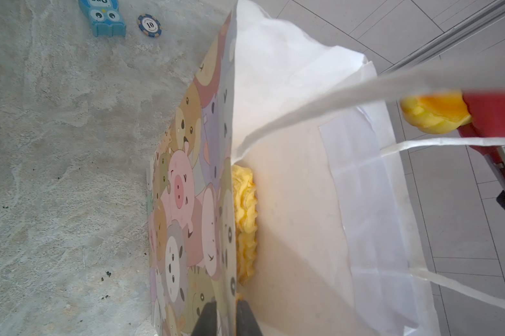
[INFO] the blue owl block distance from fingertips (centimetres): 43.1
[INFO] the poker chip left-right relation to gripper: left
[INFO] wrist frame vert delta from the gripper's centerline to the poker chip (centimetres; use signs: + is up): 14.7
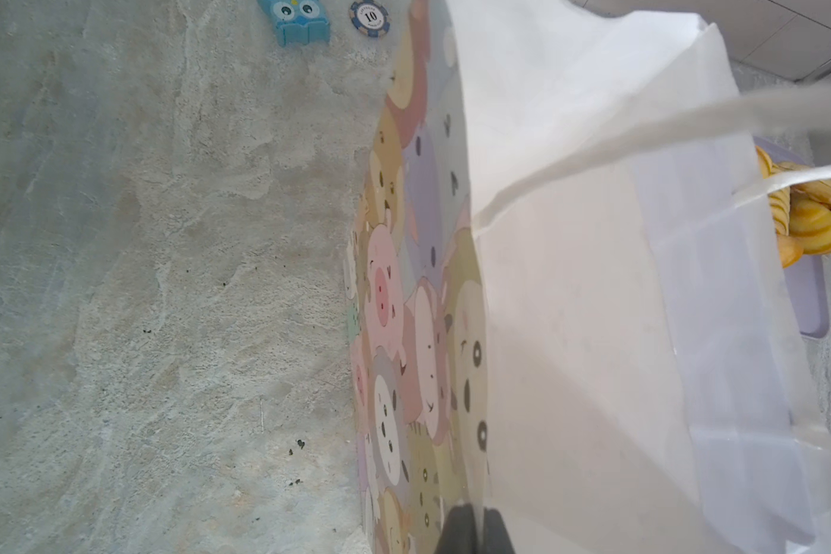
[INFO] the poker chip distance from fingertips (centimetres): 44.8
